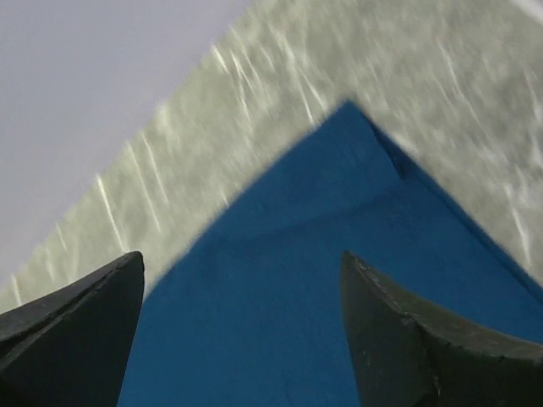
**Measure the straight-line distance from the spot at pixel (526,252) to the spot at pixel (483,281). Use cm. No need to be exact.**
That's roughly 3 cm.

**depth of the spot at pixel (358,67)
Use cm. No need to be exact.**
It's about 32 cm away.

**Checking: how far is the spot at pixel (483,281) from my camera right now? Use cm. No need to be exact.**
Around 28 cm.

**depth check: the spot at pixel (526,252) vs the spot at pixel (232,1), which is farther**
The spot at pixel (232,1) is more distant.

**What's the z-distance of the spot at pixel (248,142) from the camera? Use cm. No need to be exact.**
I'd say 34 cm.

**Please determine whether the spot at pixel (78,157) is closer to the camera than the spot at pixel (492,276).**
No

